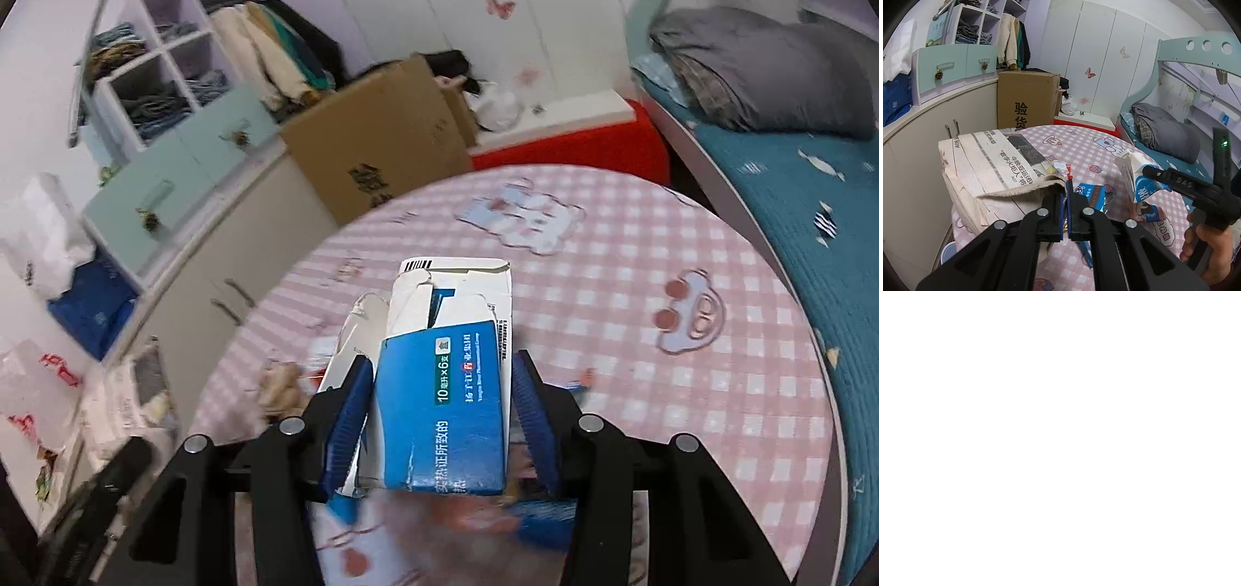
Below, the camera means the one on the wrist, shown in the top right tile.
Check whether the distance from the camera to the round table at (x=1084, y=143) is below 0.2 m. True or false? false
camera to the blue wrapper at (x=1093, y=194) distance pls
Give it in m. 0.234 m
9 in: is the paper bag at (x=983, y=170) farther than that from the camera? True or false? false
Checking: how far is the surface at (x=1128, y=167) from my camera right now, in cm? 22.5 cm
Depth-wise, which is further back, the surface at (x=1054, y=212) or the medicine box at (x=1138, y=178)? the medicine box at (x=1138, y=178)
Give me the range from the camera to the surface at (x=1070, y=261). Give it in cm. 15.1 cm
